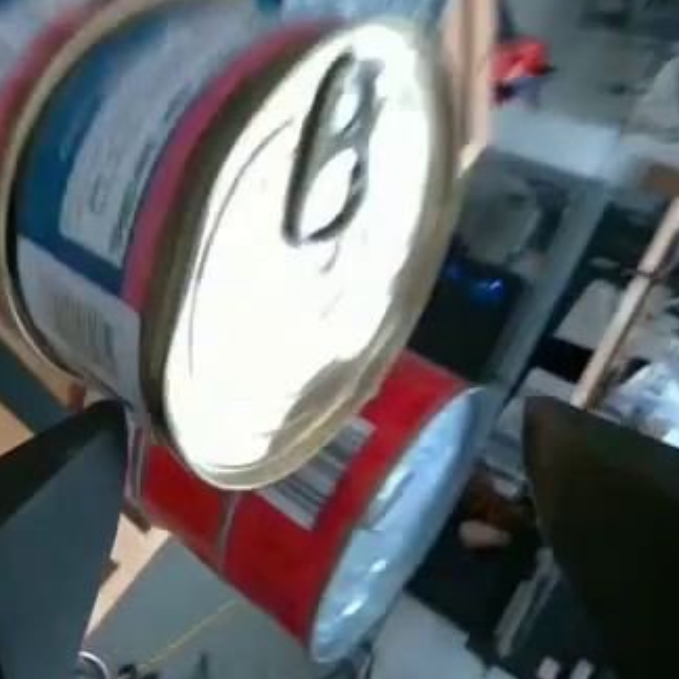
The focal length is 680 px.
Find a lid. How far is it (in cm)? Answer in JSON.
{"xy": [323, 225], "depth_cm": 11.9}
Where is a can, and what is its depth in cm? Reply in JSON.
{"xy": [216, 246], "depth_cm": 9.9}
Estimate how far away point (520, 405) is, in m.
2.665
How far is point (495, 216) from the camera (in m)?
2.897
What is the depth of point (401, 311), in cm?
15.5
